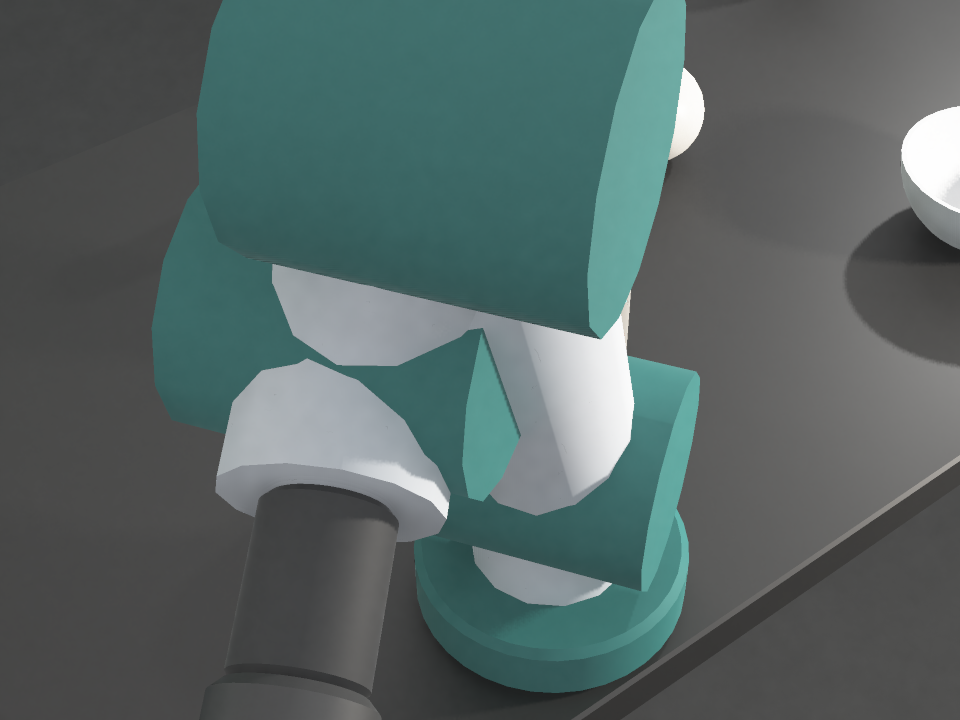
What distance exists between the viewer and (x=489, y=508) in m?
0.696

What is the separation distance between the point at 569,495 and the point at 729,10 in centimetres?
62.3

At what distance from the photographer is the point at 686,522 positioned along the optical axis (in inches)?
32.74

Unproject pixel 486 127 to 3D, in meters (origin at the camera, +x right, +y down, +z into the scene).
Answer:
(0.002, -0.060, 0.405)

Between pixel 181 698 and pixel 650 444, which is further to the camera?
pixel 181 698

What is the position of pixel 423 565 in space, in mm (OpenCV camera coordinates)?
(-28, 102, 771)

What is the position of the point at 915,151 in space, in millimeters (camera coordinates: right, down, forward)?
(278, -133, 996)

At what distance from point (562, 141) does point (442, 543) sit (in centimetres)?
40.9

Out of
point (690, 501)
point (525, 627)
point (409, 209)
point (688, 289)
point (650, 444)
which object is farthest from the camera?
point (688, 289)

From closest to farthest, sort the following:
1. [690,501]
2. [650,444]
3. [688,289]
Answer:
1. [650,444]
2. [690,501]
3. [688,289]

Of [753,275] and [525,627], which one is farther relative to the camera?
[753,275]

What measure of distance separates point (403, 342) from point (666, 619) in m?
0.315

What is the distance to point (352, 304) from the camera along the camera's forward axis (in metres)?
0.483

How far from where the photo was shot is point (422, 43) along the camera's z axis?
0.411m

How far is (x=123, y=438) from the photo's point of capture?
88.0 cm

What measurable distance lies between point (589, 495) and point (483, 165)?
0.297 meters

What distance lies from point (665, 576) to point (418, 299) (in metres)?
0.335

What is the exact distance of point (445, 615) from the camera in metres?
0.752

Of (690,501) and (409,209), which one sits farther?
(690,501)

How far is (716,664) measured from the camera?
1.621 metres

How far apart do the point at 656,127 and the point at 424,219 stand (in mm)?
85

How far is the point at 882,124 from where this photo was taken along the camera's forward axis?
107.6cm

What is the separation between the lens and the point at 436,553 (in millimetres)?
775
